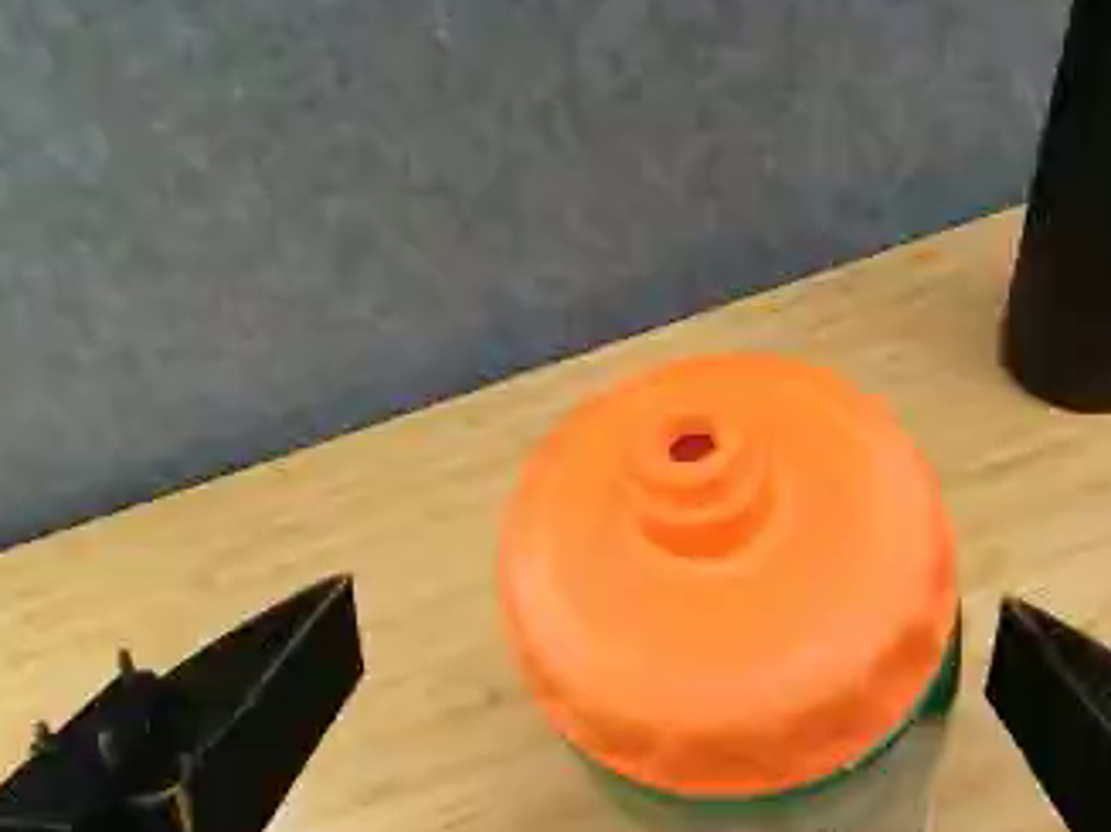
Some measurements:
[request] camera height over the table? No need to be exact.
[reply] 12 in
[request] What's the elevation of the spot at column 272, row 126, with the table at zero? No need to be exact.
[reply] 6 in
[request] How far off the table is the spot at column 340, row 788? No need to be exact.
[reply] 0 in
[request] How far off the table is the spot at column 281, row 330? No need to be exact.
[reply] 2 in
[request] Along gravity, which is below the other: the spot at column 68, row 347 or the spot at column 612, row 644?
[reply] The spot at column 68, row 347
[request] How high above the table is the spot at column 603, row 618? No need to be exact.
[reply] 8 in
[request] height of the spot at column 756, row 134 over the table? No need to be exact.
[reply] 3 in
